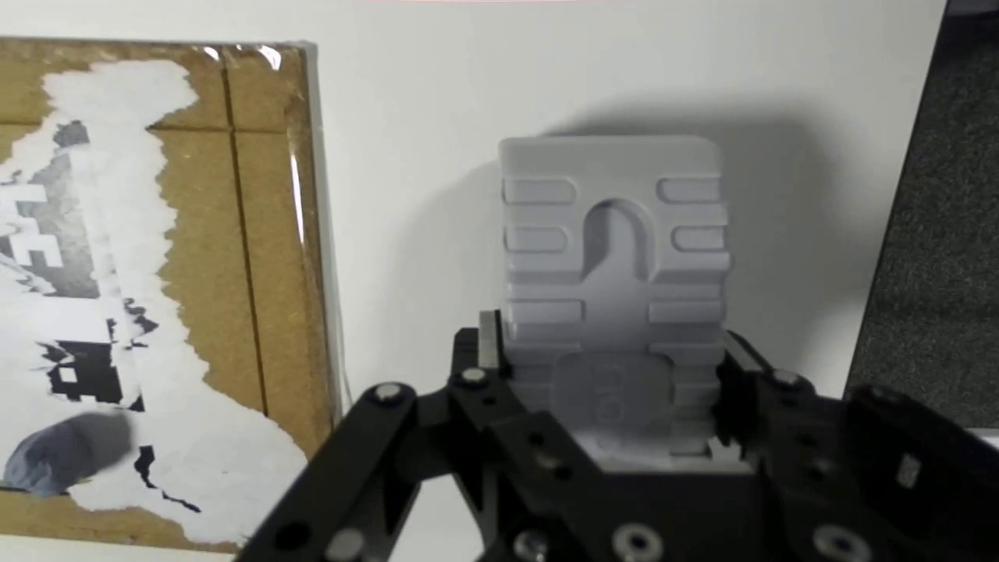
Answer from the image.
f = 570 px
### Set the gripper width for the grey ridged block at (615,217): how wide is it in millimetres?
50

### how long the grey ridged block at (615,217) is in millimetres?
80

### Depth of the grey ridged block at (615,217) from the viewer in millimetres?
132

